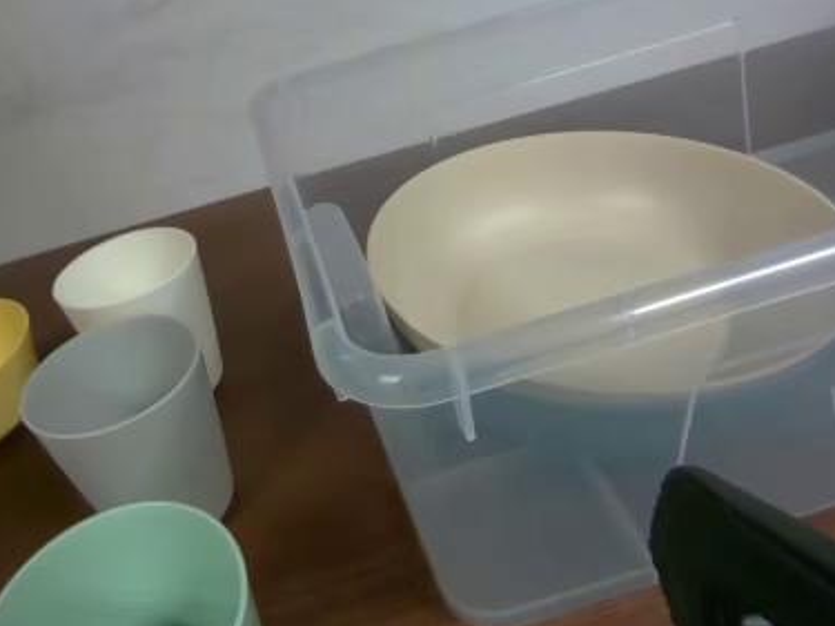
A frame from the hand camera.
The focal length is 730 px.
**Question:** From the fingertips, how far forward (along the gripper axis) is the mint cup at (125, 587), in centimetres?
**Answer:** The mint cup at (125, 587): 9.1 cm.

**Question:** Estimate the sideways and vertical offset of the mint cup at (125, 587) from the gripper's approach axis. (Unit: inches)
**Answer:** It's 2.4 in to the left and 5.0 in down.

